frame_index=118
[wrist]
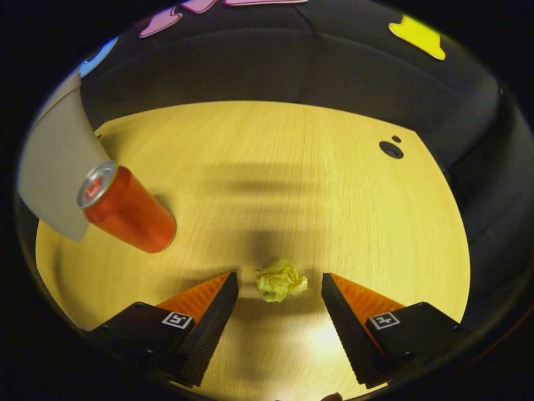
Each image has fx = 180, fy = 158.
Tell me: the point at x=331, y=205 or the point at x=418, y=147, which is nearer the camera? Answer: the point at x=331, y=205
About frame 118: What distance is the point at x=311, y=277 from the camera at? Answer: 15.2 cm
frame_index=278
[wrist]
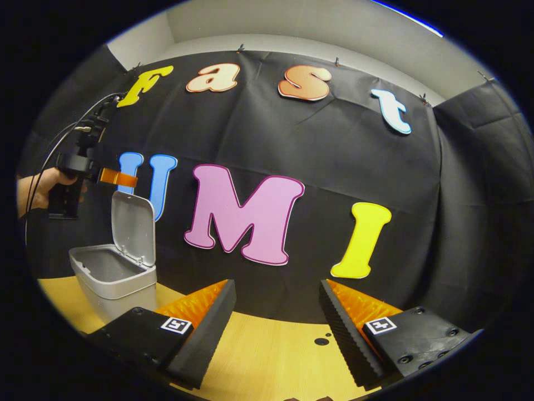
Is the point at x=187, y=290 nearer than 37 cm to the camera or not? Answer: no
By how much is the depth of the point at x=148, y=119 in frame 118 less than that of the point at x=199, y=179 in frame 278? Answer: 18.1 cm
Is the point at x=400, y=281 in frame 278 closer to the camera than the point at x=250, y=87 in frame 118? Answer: no
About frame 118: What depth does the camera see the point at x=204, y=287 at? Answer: 11.1 cm
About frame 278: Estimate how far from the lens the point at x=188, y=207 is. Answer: 54.7 cm
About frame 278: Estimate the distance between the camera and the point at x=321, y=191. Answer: 52.5 cm
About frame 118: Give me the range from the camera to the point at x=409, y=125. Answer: 32.9 cm
